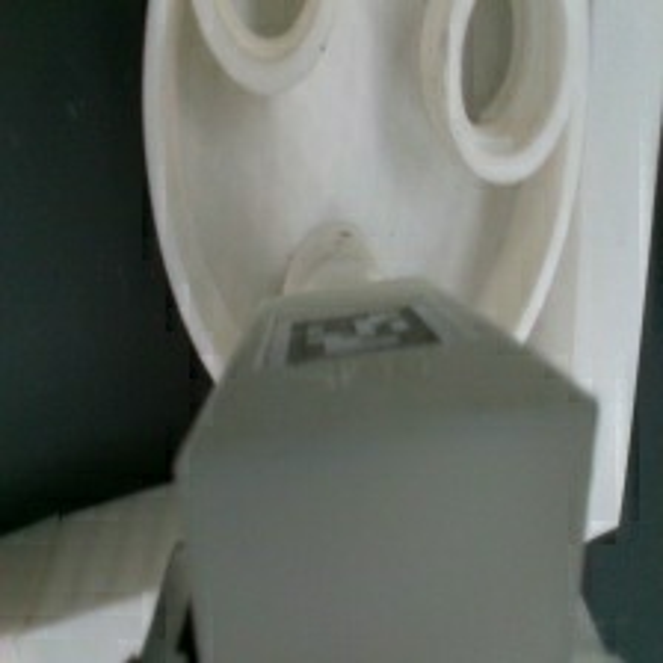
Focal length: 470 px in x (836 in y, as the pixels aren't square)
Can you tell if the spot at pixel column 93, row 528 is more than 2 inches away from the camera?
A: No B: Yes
B
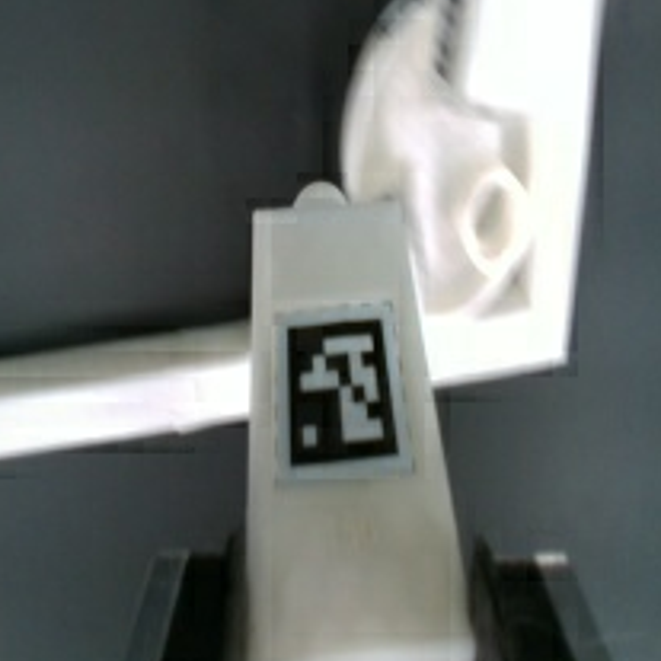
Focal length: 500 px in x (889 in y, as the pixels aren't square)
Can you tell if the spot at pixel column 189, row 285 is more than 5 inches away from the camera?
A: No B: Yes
B
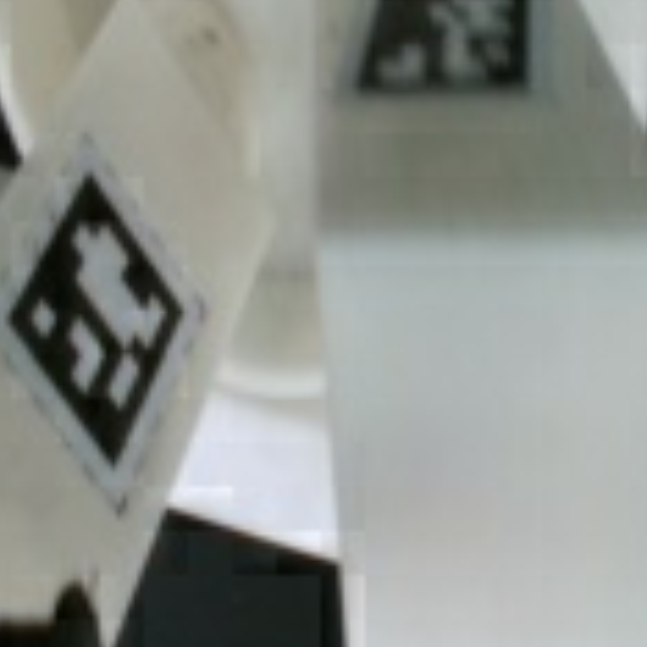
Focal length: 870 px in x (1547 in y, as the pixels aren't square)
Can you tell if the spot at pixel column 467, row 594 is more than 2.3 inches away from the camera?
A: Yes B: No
A
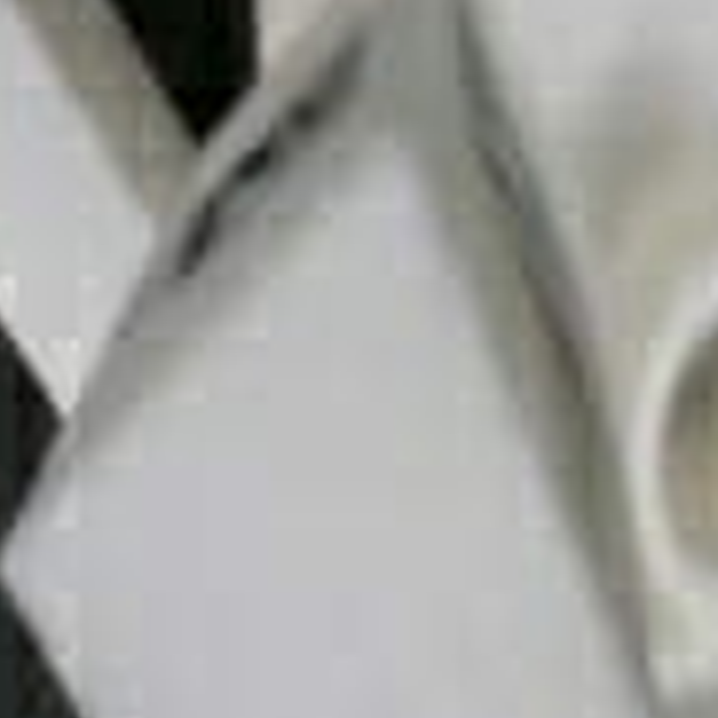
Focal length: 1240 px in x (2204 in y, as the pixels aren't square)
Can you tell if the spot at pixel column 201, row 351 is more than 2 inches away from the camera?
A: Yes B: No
A
